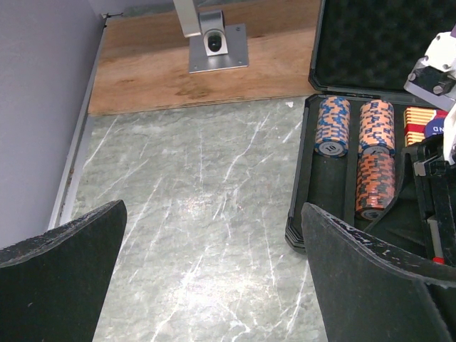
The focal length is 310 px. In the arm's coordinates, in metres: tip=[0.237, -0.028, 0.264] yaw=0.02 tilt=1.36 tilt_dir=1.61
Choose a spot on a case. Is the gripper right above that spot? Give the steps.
Case: at (375, 35)
Going straight down, the gripper lands at: (244, 281)
Gap right in the picture ≈ 0.182 m
Gap up in the picture ≈ 0.283 m
Picture right, in the arm's axes = (cos(yaw), sin(yaw)) = (cos(0.02), sin(0.02)) = (1.000, 0.020)
Picture up, in the arm's axes = (-sin(yaw), cos(yaw)) = (-0.020, 1.000)
Move = gap right × picture right + gap up × picture up = 0.182 × (1.000, 0.020) + 0.283 × (-0.020, 1.000) = (0.176, 0.287) m
New position = tip + move = (0.237, -0.028) + (0.176, 0.287) = (0.413, 0.259) m
Length of the move = √(0.176² + 0.287²) = 0.337 m
Lined up (within 0.02 m)? 0.337 ≥ 0.02, so no
